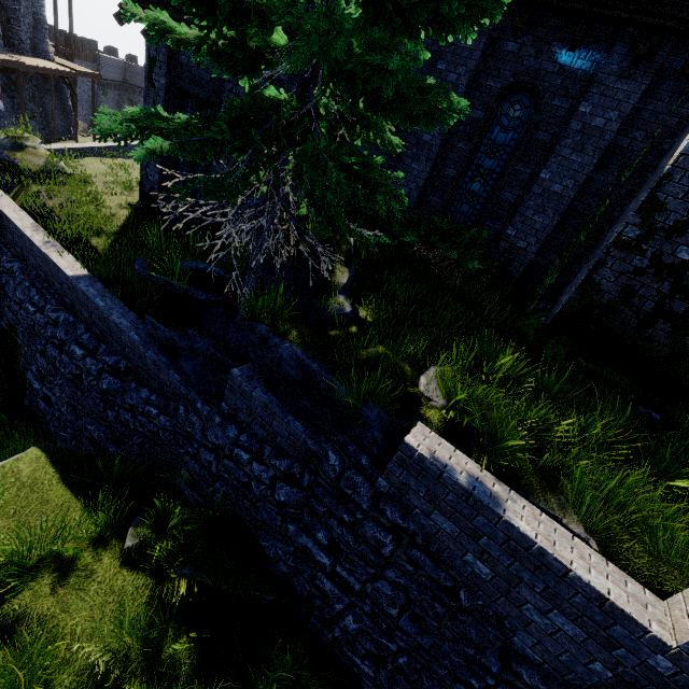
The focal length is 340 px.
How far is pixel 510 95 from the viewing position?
350 inches

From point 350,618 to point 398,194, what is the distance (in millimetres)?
6932

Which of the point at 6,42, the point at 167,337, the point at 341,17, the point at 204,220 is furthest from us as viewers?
the point at 6,42

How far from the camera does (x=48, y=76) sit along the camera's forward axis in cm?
2631

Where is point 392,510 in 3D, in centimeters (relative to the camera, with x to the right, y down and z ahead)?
(63, 220, 455)

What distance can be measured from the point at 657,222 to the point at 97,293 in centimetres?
1159

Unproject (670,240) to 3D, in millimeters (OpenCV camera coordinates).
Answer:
(5458, -1741, 5773)

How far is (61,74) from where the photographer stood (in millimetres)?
27453

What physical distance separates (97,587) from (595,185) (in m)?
12.6

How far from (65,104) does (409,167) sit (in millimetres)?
38816

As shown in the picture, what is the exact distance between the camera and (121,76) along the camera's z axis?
166 feet

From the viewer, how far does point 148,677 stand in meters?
4.29

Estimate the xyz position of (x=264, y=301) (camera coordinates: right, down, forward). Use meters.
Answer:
(-1.35, -0.72, 5.81)

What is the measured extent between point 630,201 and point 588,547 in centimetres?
812

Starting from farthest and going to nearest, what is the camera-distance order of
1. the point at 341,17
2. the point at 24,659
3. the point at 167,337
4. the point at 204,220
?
the point at 204,220 → the point at 167,337 → the point at 24,659 → the point at 341,17

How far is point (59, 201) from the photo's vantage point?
38.1ft

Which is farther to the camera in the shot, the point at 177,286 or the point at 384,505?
the point at 177,286

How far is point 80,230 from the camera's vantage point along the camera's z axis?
10188 millimetres

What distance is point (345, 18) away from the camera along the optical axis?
2.95 meters

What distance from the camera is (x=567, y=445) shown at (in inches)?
194

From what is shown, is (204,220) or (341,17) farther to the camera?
(204,220)

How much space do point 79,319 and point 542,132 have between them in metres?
12.7

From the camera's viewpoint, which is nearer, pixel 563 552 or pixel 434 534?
pixel 563 552
